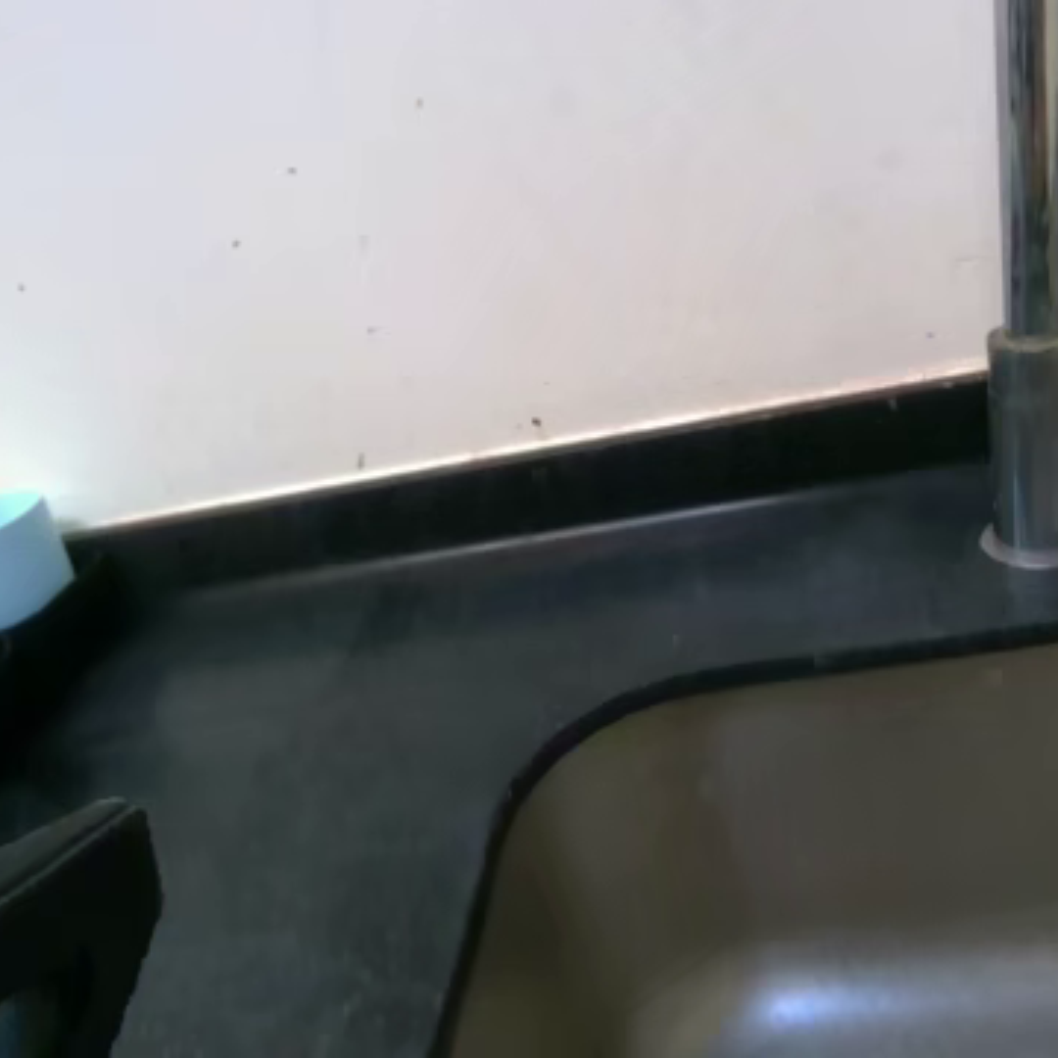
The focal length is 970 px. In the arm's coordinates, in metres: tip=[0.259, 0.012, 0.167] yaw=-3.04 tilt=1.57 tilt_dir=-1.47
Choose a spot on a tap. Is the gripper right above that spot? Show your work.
Tap: at (1035, 295)
Going straight down, the gripper lands: below the image
Error right in the image ≈ 0.146 m
Error up in the image ≈ 0.304 m
Image right, in the arm's axes = (cos(yaw), sin(yaw)) = (cos(-3.04), sin(-3.04)) = (-0.995, -0.101)
Image up, in the arm's axes = (-sin(yaw), cos(yaw)) = (0.101, -0.995)
Move = error right × image right + error up × image up = 0.146 × (-0.995, -0.101) + 0.304 × (0.101, -0.995) = (-0.115, -0.317) m
Target = tip + move = (0.259, 0.012) + (-0.115, -0.317) = (0.144, -0.305) m
Length of the move = √((-0.115)² + (-0.317)²) = 0.337 m
Lined up (within 0.02 m)? 0.337 ≥ 0.02, so no
